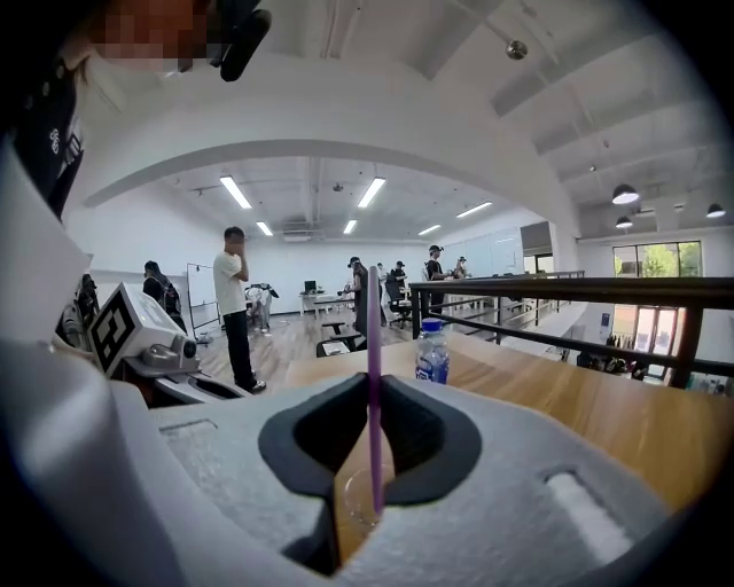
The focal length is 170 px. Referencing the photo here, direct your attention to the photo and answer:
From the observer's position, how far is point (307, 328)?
426.6 cm

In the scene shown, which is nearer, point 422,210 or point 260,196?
point 260,196

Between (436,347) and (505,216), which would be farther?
(505,216)

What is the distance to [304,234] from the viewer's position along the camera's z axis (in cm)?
558.4

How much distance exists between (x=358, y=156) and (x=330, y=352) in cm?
179.7

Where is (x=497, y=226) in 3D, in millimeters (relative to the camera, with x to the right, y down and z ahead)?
(3905, -1980, 4519)

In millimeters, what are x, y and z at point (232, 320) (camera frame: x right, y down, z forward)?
(-1503, 327, 1587)

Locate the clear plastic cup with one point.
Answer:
(358, 501)

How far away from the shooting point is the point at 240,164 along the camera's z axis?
242.5 centimetres

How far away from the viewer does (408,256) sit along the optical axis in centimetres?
586.1

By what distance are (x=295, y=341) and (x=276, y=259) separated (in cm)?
338.5

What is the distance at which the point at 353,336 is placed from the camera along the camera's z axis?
1347 millimetres

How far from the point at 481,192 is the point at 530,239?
1.936 metres

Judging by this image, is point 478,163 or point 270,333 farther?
point 270,333

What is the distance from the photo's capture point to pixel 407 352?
694 millimetres

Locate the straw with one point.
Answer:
[375,327]

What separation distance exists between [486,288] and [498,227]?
534.2cm

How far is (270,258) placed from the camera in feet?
17.634

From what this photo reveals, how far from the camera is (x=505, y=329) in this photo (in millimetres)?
711
